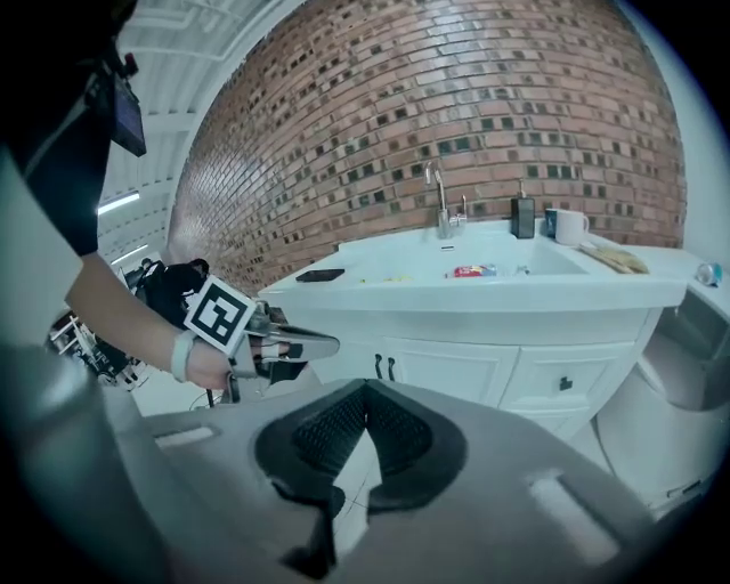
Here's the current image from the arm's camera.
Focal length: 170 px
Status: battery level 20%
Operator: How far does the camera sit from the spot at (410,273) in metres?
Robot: 0.59
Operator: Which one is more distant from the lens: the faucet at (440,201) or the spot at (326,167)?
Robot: spot at (326,167)
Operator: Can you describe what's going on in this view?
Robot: A fisheye view shows a white sink cabinet standing against a brick wall, with a few small items around the basin. On the left, a person's arm reaches in beside a gripper device carrying a black-and-white square marker. Dark gripper jaws fill the bottom of the view, and more people or equipment can be seen in the background.
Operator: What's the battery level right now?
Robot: The battery level is 20%.
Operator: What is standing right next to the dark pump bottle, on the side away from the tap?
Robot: A light-coloured mug is next to the dark bottle.
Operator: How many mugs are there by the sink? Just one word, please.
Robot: One
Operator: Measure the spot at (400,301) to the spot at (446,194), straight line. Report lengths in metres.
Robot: 0.54
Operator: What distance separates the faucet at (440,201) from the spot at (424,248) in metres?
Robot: 0.18
